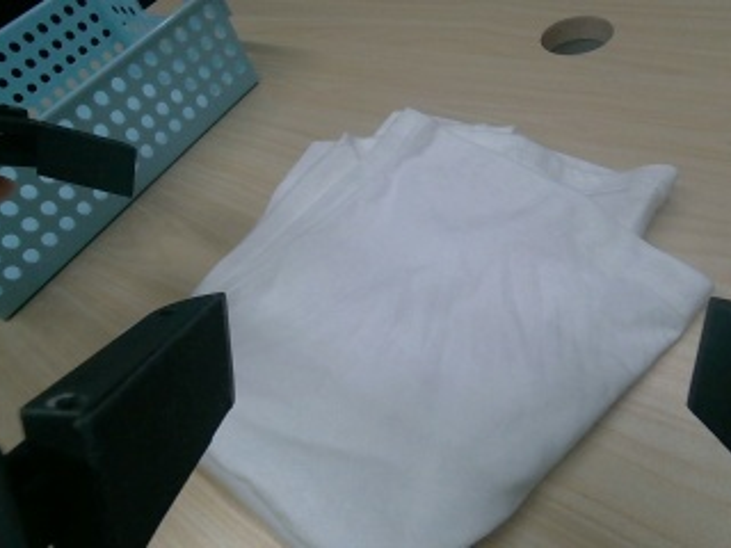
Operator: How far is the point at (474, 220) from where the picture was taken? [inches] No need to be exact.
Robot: ~10 in
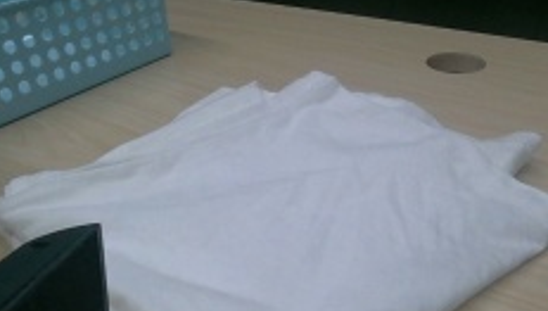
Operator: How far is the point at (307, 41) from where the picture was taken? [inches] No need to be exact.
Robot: ~20 in
